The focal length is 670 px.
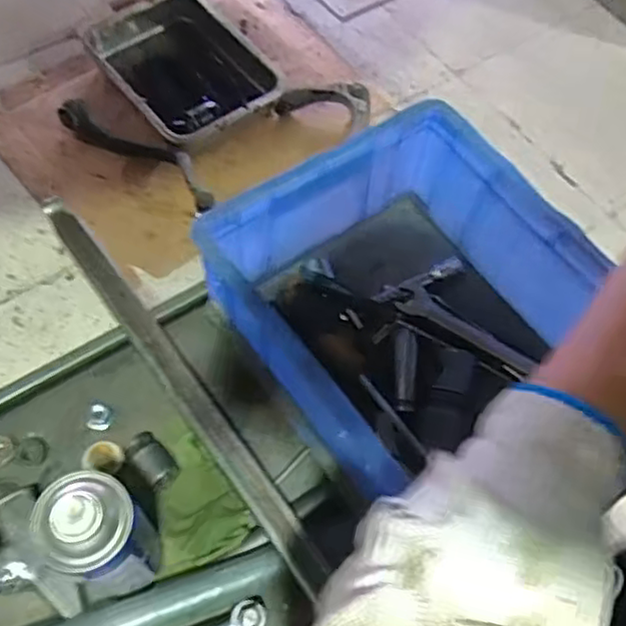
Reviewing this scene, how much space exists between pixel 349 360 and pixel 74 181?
1.205 meters

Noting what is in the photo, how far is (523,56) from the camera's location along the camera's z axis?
1804 millimetres

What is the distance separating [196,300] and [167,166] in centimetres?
103.8

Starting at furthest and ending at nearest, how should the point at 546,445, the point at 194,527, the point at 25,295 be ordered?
the point at 25,295
the point at 194,527
the point at 546,445

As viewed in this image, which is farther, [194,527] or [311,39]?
[311,39]

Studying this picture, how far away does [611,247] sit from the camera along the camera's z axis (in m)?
1.612

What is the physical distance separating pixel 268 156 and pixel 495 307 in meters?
1.116

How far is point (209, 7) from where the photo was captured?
5.864 feet

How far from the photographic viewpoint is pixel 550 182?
1.651 m

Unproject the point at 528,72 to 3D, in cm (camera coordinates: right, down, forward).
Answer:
(54.4, -60.9, 176.8)

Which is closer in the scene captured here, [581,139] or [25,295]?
[25,295]

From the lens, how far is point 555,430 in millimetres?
292

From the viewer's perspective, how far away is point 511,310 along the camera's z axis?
62.3 cm

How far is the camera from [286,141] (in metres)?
1.652

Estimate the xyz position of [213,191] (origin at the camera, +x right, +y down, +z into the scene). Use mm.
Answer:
(-235, -285, 1582)

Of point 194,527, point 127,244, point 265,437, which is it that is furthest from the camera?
point 127,244

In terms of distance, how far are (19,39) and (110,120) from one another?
0.413 metres

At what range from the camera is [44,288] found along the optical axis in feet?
4.675

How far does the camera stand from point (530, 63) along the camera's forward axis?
5.868 feet

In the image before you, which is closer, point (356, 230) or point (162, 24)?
point (356, 230)

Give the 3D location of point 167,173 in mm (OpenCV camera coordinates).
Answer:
(-342, -326, 1569)

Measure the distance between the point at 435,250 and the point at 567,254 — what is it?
0.484ft

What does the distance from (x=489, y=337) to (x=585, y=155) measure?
124.4 centimetres
